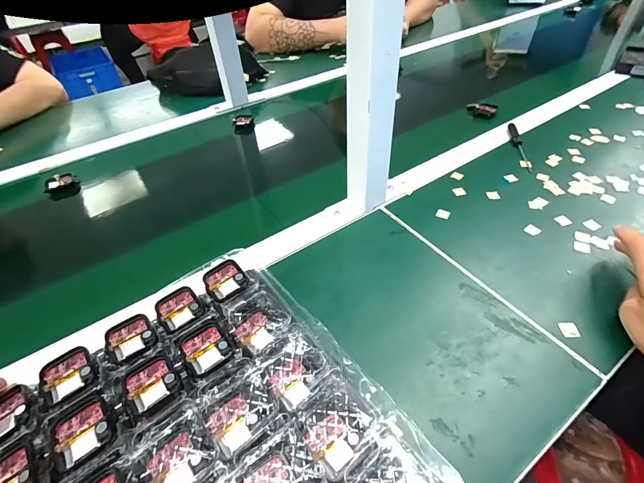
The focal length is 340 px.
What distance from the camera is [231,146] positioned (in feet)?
2.70

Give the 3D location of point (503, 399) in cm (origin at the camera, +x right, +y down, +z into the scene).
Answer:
(15.6, 13.6, 29.2)

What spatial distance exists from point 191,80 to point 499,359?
79.8cm

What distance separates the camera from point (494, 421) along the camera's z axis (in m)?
0.28

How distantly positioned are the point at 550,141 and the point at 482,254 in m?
0.31

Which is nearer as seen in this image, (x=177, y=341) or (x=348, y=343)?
(x=177, y=341)

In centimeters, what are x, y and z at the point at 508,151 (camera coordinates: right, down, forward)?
(30.5, -14.7, 55.2)

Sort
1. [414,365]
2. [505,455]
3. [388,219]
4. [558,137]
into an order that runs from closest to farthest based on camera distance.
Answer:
1. [505,455]
2. [414,365]
3. [388,219]
4. [558,137]

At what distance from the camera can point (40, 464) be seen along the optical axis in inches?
9.16

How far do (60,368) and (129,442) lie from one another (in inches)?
3.93

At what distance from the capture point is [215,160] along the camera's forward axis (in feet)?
2.68

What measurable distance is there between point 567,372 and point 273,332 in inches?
10.51

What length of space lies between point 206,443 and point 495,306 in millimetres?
297

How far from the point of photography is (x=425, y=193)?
1.623 ft

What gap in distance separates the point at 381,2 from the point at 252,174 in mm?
607

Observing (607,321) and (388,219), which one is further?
(388,219)

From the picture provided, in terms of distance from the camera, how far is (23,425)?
251mm

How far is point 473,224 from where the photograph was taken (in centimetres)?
44.5

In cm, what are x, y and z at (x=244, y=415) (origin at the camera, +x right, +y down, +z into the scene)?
(-5.9, 13.2, 25.6)

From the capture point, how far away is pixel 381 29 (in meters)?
0.31

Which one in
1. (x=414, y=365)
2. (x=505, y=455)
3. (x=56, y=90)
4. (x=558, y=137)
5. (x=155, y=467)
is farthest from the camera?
(x=56, y=90)

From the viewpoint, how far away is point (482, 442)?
271 millimetres

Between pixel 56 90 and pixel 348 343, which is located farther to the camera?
pixel 56 90
